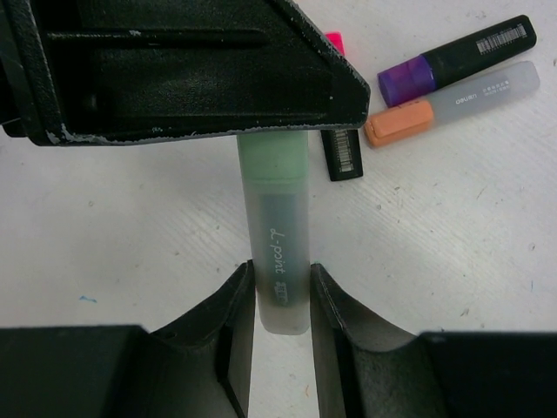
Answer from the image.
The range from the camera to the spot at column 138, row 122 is 9 cm.
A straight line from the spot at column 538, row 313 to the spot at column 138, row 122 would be 28 cm long.
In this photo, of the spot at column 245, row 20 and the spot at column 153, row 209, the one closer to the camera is the spot at column 245, row 20.
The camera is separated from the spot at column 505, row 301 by 24 cm.
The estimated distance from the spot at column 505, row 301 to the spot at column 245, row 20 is 25 cm.
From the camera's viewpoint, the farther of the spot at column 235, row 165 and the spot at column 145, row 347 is the spot at column 235, row 165.
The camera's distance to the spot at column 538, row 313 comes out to 24 cm.
